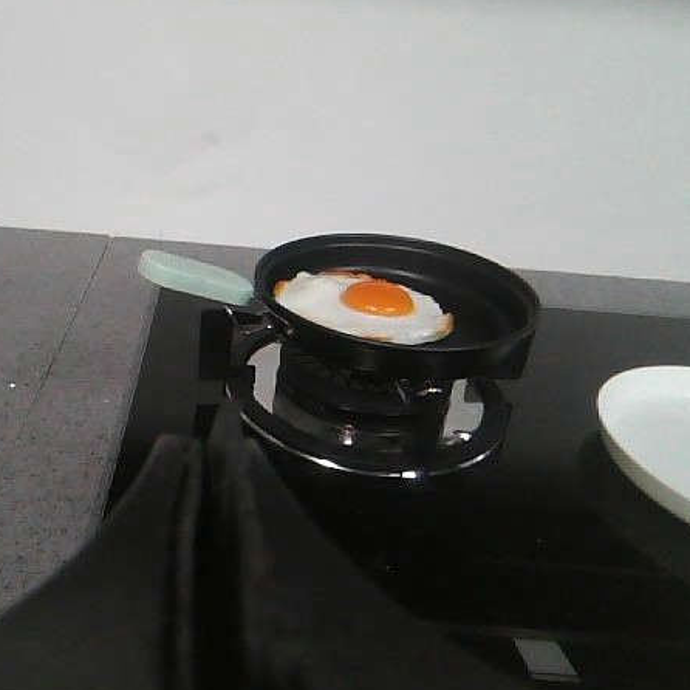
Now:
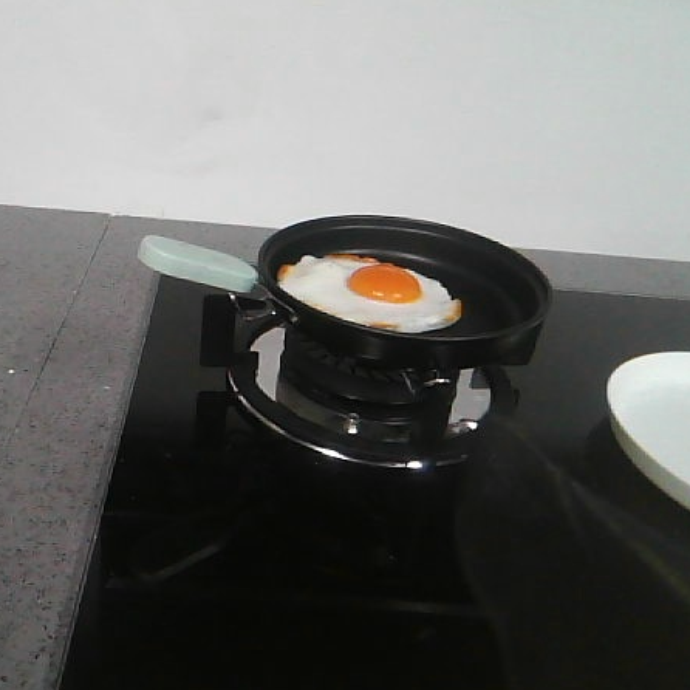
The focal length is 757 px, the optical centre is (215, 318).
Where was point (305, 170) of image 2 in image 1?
[300, 192]
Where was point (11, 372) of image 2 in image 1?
[12, 386]
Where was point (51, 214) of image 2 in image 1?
[51, 235]
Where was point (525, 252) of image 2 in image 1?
[514, 270]
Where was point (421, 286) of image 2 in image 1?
[414, 301]
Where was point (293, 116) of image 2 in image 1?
[288, 140]
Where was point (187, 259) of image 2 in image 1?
[186, 271]
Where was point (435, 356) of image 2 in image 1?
[428, 367]
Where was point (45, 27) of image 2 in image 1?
[46, 53]
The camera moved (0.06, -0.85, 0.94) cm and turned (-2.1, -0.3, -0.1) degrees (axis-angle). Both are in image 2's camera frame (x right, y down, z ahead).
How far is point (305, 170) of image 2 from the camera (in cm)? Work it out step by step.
Same point in image 1: (300, 192)
Lens distortion: small
With the camera's turn undone = (300, 192) rotated by (2.1, 0.3, 0.1) degrees = (305, 163)
Disparity in y = 163 - 170 = -7 px, too small to triangulate
Depth by eye ≈ 70.6 cm
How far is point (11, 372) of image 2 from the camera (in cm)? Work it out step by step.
Same point in image 1: (12, 386)
Lens distortion: small
With the camera's turn undone = (12, 386) rotated by (2.1, 0.3, 0.1) degrees = (17, 358)
Disparity in y = 358 - 372 = -14 px
Pixels from centre = 358 - 318 = 40 px
Depth = (focal length · move down - pixels from centre · move ahead) / disparity = (757 · (-0.85) - 40 · 0.94) / (-14) = (-643.45 - 37.6) / (-14) = -681.05 / (-14) = 48.6 cm
